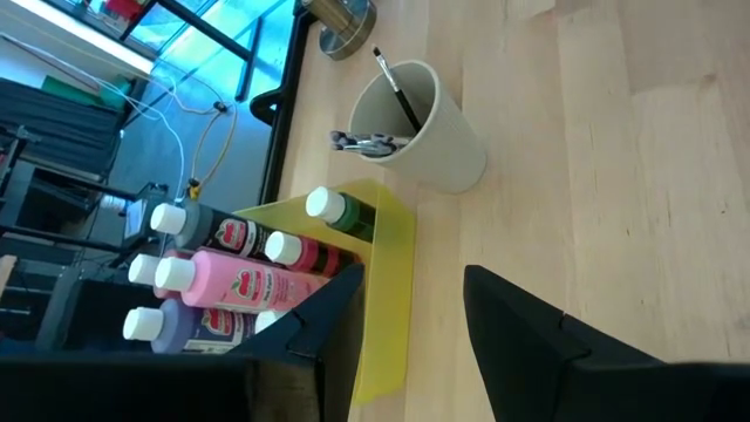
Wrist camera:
Input: Distance of the yellow tray at x=387, y=256 from the lens?
Output: 320 millimeters
Input: Tool tip moves 400 millimeters along its heading. Still short of the cup at x=441, y=158 afterwards? Reply YES or NO.
Output: NO
